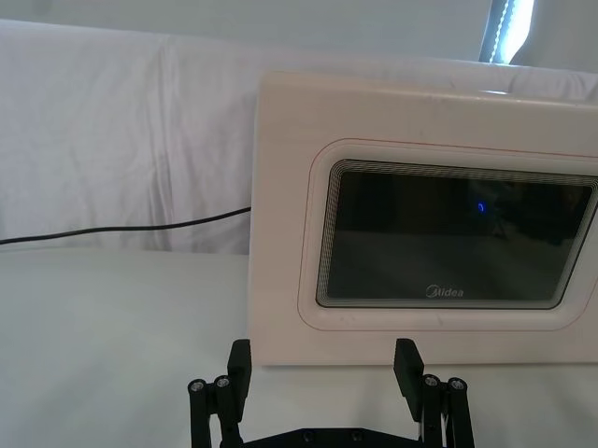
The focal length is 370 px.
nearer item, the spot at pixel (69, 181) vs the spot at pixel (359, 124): the spot at pixel (359, 124)
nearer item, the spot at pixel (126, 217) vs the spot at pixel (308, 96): the spot at pixel (308, 96)
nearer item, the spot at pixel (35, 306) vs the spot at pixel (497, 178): the spot at pixel (497, 178)
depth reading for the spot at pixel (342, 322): 0.31 meters
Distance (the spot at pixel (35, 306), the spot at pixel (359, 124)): 0.40 meters
